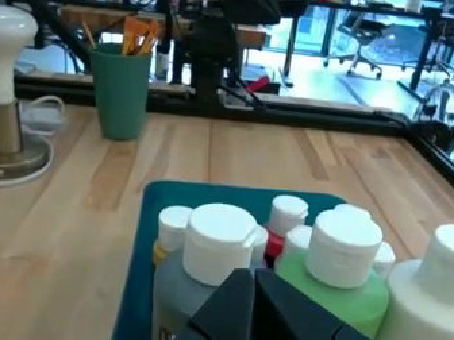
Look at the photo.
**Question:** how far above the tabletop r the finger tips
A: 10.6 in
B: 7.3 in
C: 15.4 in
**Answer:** B

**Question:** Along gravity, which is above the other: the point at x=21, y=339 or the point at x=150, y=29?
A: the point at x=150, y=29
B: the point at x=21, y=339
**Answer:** A

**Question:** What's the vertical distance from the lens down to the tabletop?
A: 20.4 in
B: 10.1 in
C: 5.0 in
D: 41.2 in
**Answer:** B

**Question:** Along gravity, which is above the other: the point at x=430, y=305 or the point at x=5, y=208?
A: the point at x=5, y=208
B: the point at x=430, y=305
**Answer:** B

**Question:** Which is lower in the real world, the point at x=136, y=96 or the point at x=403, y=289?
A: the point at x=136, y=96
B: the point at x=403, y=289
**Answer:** A

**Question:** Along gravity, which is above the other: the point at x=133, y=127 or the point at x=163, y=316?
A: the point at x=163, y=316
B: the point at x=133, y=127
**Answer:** A

